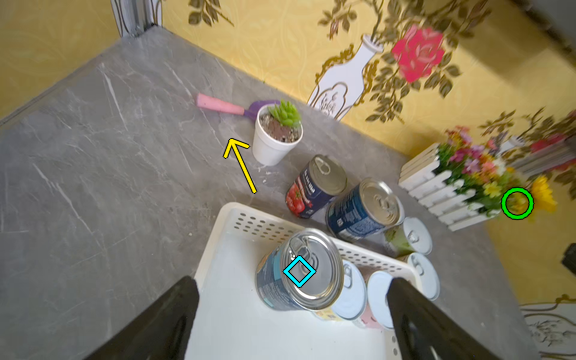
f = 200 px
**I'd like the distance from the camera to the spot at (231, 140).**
42.3 cm

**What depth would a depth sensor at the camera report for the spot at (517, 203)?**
44.3 cm

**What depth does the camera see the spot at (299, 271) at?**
23.4 cm

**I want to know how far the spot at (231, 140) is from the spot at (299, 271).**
28.9 cm

